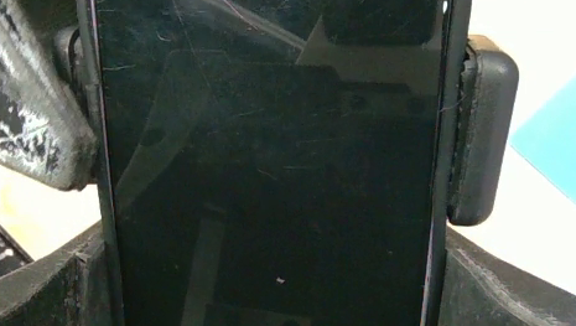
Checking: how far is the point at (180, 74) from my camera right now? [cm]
10 cm
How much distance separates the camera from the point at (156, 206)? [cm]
11 cm
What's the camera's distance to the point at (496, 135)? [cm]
10 cm
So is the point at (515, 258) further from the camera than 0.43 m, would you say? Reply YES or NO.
NO
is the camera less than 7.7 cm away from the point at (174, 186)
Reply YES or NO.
NO
